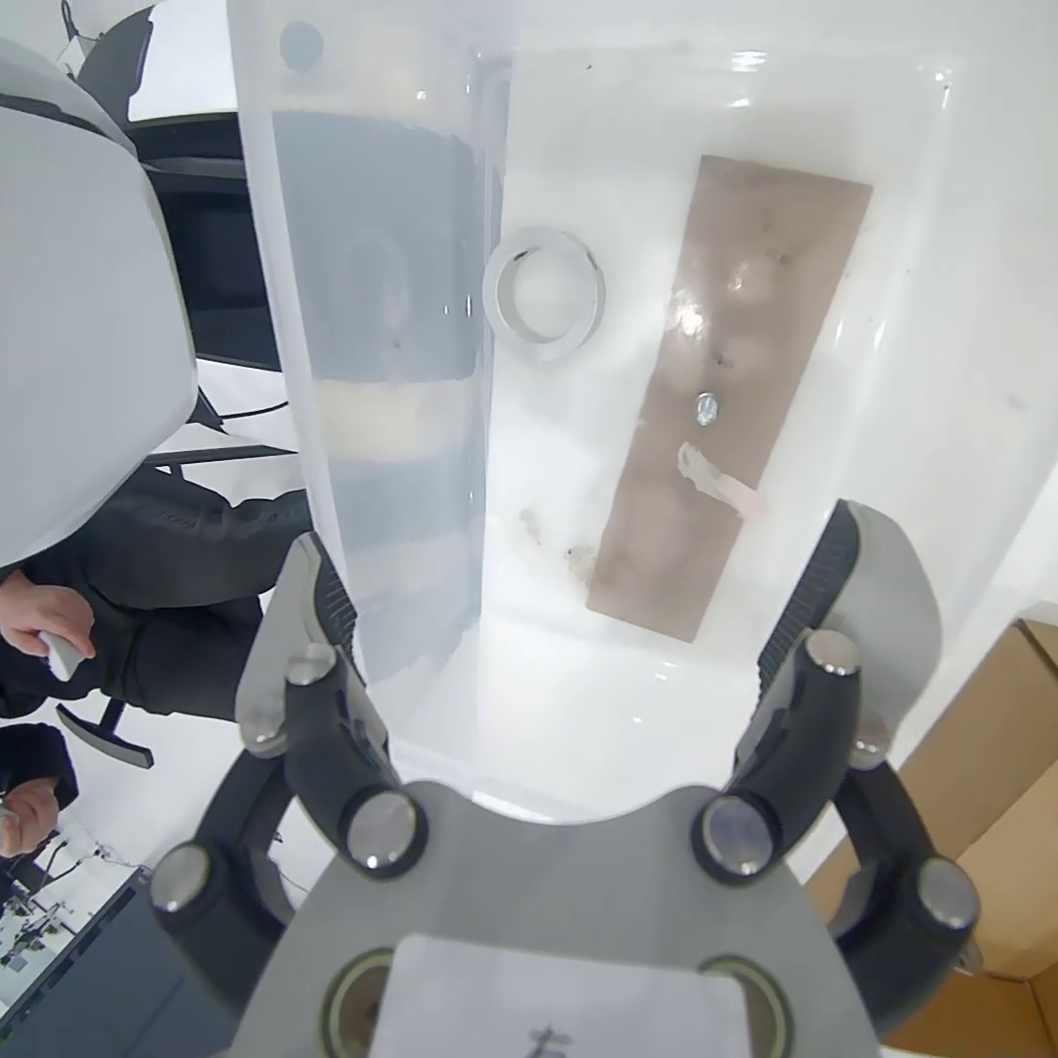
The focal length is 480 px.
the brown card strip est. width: 5.7 cm.
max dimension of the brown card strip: 21.4 cm.
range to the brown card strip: 17.3 cm.
